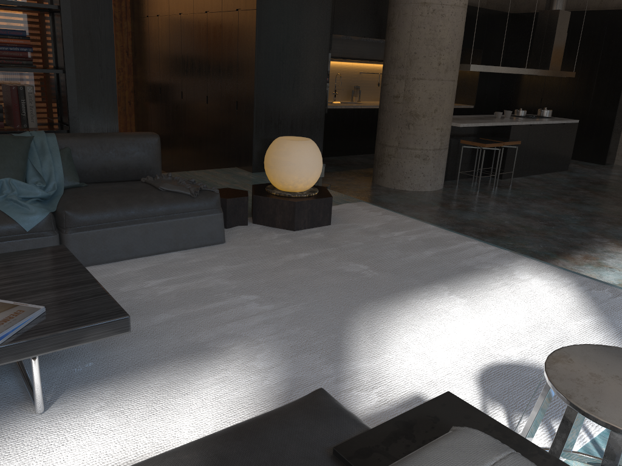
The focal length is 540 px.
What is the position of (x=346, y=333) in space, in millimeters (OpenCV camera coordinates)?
(169, 479, 2565)

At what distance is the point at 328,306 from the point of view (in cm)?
284

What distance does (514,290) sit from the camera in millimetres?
3207

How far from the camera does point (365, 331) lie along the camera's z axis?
2.59 meters

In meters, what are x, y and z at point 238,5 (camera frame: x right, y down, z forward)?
(-0.79, -2.46, 5.83)

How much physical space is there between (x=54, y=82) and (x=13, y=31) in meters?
0.62

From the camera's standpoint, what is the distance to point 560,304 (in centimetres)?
304

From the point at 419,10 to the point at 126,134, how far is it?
4.86m

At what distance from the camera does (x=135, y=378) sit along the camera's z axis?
2108mm

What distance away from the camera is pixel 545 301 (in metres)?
3.07

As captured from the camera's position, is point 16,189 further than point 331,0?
No

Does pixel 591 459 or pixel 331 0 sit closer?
pixel 591 459

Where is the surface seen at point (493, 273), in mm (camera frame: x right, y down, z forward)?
(1170, 263, 3452)

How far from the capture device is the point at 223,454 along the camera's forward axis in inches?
47.1

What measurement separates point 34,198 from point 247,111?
323 cm

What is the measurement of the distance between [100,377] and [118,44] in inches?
292

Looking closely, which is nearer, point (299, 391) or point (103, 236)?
point (299, 391)

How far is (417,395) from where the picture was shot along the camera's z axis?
6.94ft

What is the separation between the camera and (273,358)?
2.31 m

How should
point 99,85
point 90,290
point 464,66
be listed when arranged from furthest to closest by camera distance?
1. point 464,66
2. point 99,85
3. point 90,290

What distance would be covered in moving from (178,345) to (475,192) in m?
6.44

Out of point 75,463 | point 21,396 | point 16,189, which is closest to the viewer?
point 75,463

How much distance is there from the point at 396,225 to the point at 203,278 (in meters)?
1.86
